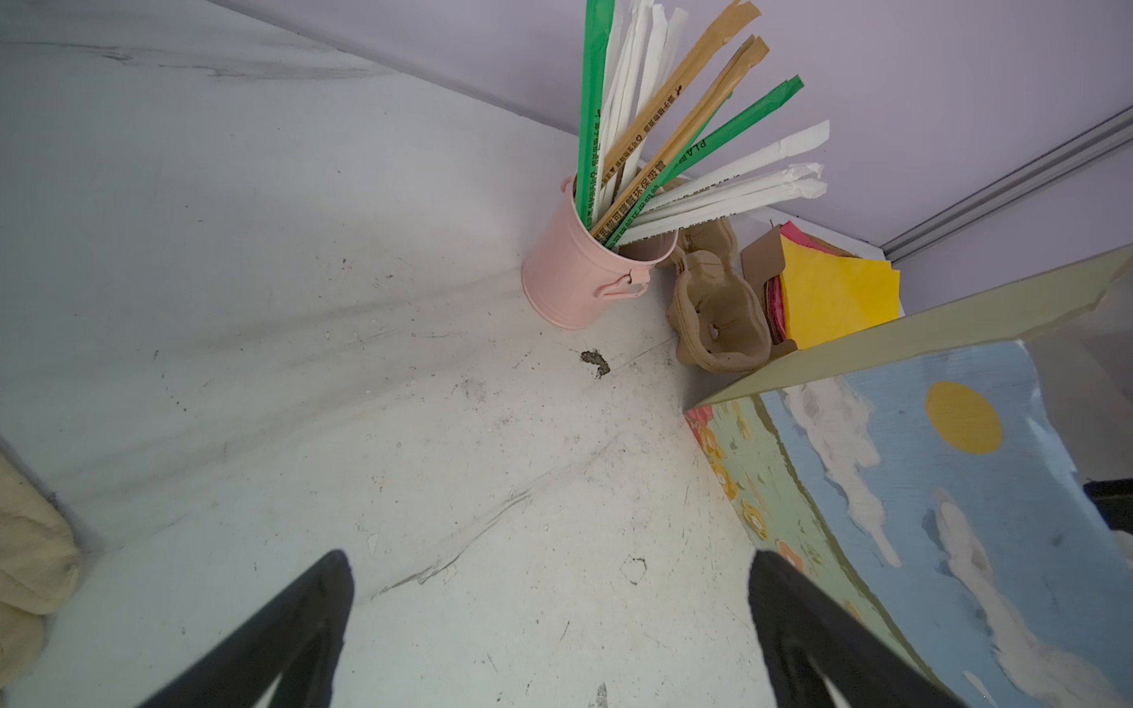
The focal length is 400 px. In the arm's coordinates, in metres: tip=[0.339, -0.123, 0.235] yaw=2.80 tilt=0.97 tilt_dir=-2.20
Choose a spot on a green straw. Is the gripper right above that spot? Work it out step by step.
Green straw: pixel (588, 168)
Where the gripper would land: (432, 564)
Offset right in the picture ≈ 0.052 m
Offset up in the picture ≈ 0.216 m
Picture right, in the arm's axes = (cos(yaw), sin(yaw)) = (cos(2.80), sin(2.80)) = (-0.942, 0.335)
Picture up, in the arm's axes = (-sin(yaw), cos(yaw)) = (-0.335, -0.942)
Move = offset right × picture right + offset up × picture up = 0.052 × (-0.942, 0.335) + 0.216 × (-0.335, -0.942) = (-0.121, -0.186) m
Target = tip + move = (0.339, -0.123) + (-0.121, -0.186) = (0.218, -0.309) m
Length of the move = √((-0.121)² + (-0.186)²) = 0.222 m
Lined up (within 0.02 m)? 0.222 ≥ 0.02, so no
